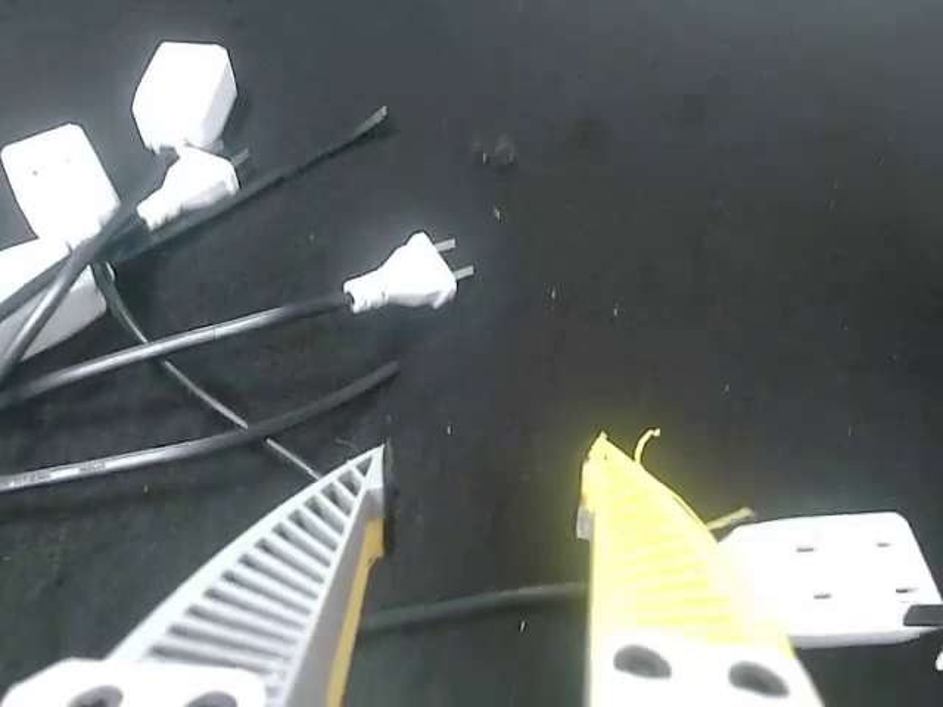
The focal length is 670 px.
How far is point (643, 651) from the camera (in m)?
0.07
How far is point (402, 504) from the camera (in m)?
0.20
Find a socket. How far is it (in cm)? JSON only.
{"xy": [825, 579], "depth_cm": 17.1}
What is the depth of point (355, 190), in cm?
27.6
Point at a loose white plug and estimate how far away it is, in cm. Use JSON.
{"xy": [402, 276], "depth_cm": 22.8}
